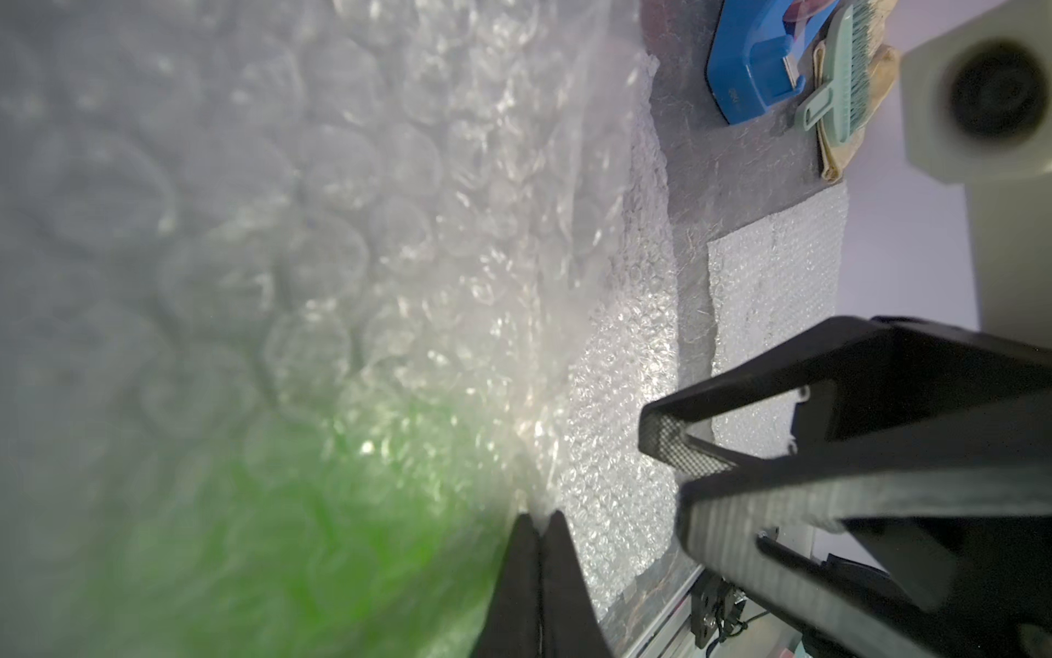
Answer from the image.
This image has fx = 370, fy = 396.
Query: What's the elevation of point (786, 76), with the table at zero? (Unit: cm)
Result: It's 3.8 cm up.
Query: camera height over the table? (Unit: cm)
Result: The camera is at 13.3 cm.
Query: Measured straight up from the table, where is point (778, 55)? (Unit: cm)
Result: It's 3.7 cm up.
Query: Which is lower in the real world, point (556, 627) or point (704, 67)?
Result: It's point (704, 67).
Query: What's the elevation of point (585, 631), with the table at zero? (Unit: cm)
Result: Its height is 9.8 cm.
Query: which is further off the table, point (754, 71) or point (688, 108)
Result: Point (754, 71) is higher.
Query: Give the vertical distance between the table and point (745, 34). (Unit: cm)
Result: Its height is 2.2 cm.
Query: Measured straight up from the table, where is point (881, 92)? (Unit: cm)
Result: It's 1.6 cm up.
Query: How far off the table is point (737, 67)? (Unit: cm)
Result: It's 1.9 cm up.
